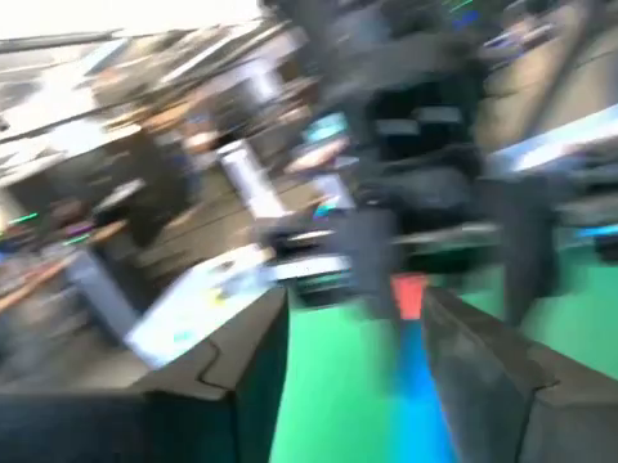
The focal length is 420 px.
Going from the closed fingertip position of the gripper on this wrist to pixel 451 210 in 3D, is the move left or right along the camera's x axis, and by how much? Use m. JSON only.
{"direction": "right", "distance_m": 0.050}

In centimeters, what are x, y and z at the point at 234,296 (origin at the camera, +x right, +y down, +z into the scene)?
(-10.7, 9.5, 61.3)

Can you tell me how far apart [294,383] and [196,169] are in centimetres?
443.4

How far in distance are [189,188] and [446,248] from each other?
4.61 meters

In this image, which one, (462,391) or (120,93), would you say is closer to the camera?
(462,391)

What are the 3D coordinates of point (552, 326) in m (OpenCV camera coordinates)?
(0.207, 0.080, 0.346)

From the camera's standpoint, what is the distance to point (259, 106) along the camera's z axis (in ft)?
15.71

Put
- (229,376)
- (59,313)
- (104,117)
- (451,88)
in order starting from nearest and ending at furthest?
(229,376) → (451,88) → (59,313) → (104,117)

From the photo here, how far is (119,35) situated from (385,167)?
4826 mm

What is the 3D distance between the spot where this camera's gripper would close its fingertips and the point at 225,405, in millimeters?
58

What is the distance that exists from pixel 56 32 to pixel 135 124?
3.347 ft

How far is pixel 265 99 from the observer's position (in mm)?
4795

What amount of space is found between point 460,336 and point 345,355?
393 millimetres

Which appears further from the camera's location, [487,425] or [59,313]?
[59,313]

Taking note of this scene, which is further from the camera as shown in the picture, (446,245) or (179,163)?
(179,163)

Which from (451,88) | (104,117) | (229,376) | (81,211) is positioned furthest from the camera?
(104,117)

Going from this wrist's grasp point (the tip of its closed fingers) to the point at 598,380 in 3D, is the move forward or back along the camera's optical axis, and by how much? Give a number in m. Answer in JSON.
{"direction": "back", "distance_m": 0.049}

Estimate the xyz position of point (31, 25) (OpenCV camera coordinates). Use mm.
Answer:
(-2489, -1856, 3801)

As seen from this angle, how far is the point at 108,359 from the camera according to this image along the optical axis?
326.5 centimetres

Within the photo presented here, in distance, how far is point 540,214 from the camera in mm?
159

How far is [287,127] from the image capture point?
4.90m

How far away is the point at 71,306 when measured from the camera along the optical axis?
11.197ft

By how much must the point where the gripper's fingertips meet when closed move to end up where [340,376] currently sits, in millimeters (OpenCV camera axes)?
(20, 130, 321)

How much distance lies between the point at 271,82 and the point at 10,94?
2497 mm

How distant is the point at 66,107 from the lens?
4.05m

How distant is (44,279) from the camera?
10.882 ft

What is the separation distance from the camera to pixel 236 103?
4.72 meters
